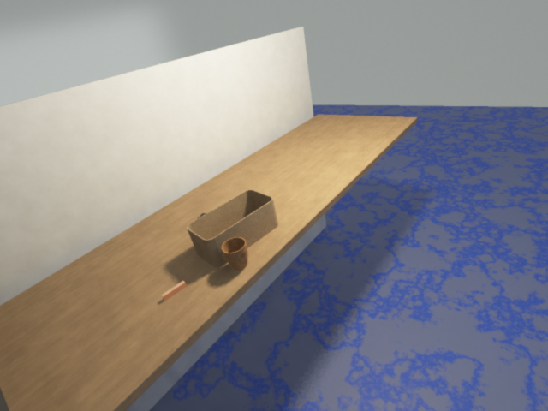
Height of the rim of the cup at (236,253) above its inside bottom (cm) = 7.0
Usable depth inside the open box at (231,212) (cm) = 10.0
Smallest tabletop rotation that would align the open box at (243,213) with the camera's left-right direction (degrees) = 44
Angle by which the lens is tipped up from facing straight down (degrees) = 59
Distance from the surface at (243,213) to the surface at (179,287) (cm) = 34.7
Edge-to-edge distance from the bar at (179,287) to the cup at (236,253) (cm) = 12.8
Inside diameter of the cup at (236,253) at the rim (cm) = 6.5
